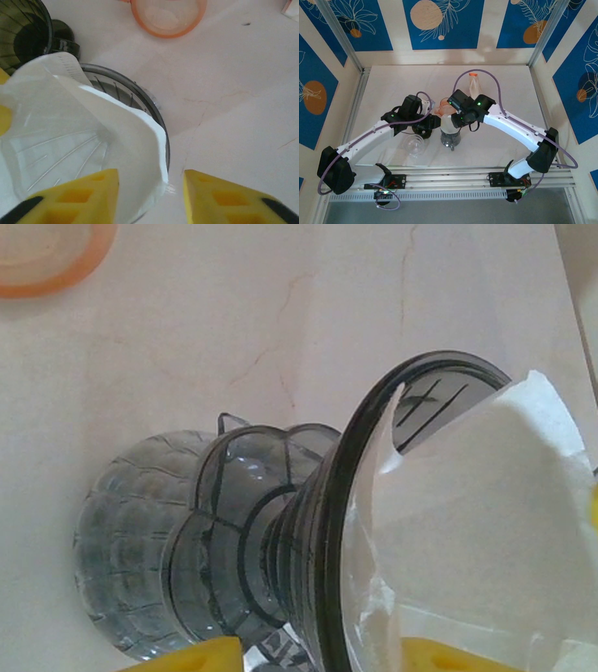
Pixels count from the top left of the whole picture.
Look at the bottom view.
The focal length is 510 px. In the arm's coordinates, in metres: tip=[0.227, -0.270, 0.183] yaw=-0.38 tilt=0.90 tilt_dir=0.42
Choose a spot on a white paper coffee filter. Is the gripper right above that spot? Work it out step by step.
White paper coffee filter: pixel (485, 526)
Where the gripper would land: (320, 662)
Offset right in the image ≈ 0.074 m
Offset up in the image ≈ 0.026 m
Image right, in the arm's axes = (cos(yaw), sin(yaw)) = (cos(-0.38), sin(-0.38)) = (0.929, -0.371)
Image up, in the arm's axes = (-sin(yaw), cos(yaw)) = (0.371, 0.929)
Move = offset right × image right + offset up × image up = 0.074 × (0.929, -0.371) + 0.026 × (0.371, 0.929) = (0.078, -0.003) m
New position = tip + move = (0.227, -0.270) + (0.078, -0.003) = (0.305, -0.273) m
Length of the move = √(0.078² + (-0.003)²) = 0.078 m
Lined up (within 0.02 m)? 0.078 ≥ 0.02, so no
